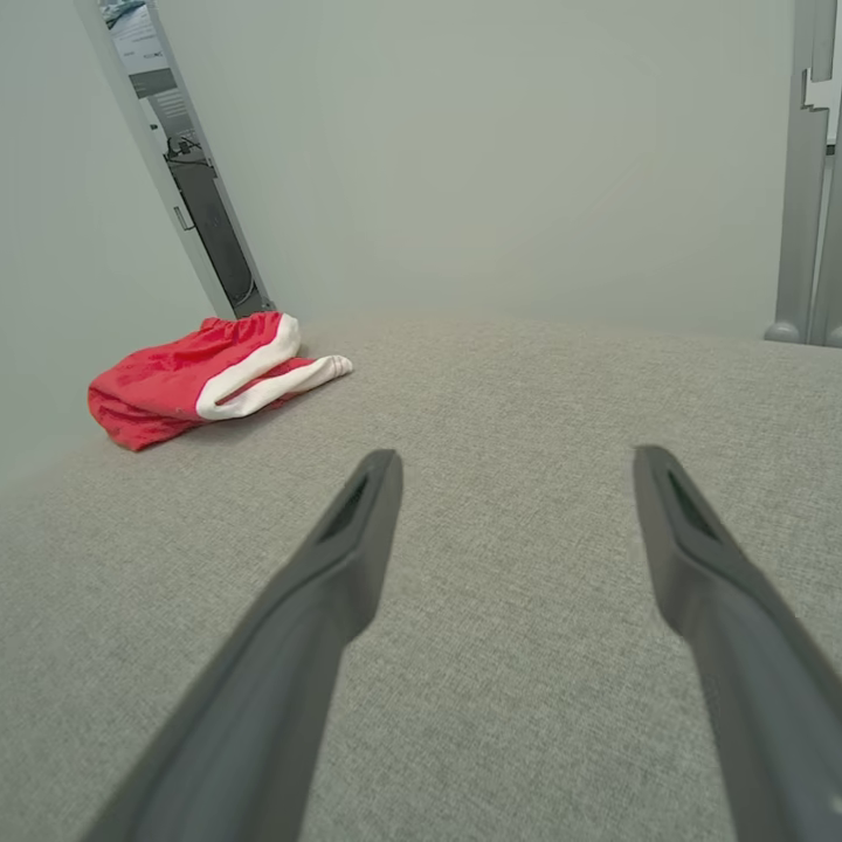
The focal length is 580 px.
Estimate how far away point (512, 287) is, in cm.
85.3
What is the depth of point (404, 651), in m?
0.222
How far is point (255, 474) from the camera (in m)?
0.350
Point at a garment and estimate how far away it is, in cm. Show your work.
Location: (209, 375)
Edges: (94, 419), (299, 340)
Size in pixels = √((299 - 94)² + (419 - 340)²) = 220 px
Physical size ≈ 16.4 cm
Depth = focal length · physical size / size in pixels = 580 · 16.4 / 220 = 43.2 cm
